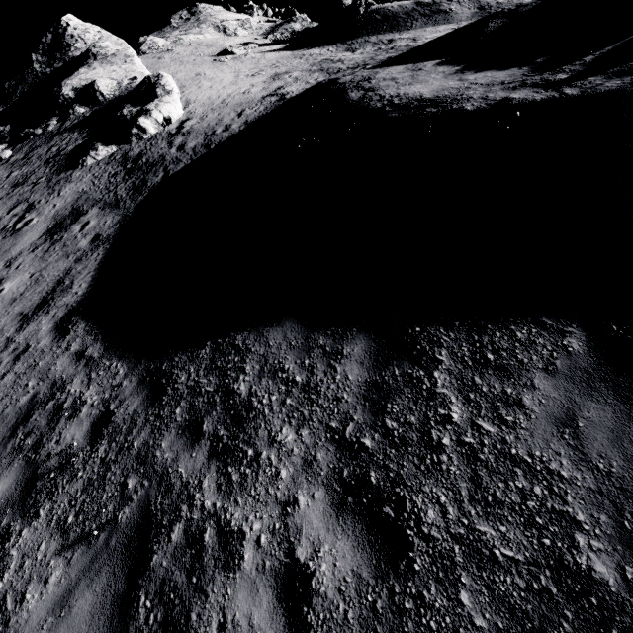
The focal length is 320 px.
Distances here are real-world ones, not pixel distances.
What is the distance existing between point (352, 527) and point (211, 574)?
157cm

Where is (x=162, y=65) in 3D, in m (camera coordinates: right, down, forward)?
(-15.93, -25.97, 32.78)

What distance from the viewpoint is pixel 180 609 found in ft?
10.5

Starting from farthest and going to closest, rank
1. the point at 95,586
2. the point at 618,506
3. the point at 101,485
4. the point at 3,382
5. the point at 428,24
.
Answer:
1. the point at 428,24
2. the point at 3,382
3. the point at 101,485
4. the point at 95,586
5. the point at 618,506

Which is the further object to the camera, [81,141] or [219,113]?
[81,141]

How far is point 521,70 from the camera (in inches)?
299

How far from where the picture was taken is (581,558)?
2.62 meters

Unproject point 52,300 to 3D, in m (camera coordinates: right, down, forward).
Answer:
(-7.50, -0.46, 9.01)

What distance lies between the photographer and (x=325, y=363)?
15.0 feet

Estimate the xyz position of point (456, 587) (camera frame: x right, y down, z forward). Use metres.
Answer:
(1.21, 2.35, 2.74)

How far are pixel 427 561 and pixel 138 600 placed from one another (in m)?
3.02

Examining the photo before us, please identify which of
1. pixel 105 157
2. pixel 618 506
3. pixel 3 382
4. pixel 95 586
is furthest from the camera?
pixel 105 157

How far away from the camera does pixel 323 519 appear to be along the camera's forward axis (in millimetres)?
3354

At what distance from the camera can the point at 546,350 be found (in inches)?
148

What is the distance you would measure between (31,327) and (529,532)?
10.8 m

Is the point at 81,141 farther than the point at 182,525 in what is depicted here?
Yes

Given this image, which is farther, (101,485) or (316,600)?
(101,485)

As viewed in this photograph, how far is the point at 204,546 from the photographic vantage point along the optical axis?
138 inches

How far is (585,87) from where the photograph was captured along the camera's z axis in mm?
5703

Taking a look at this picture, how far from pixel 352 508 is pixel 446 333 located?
2463 millimetres

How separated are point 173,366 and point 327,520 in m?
3.71

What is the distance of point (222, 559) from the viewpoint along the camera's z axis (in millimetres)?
3371

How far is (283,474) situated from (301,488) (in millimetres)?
277
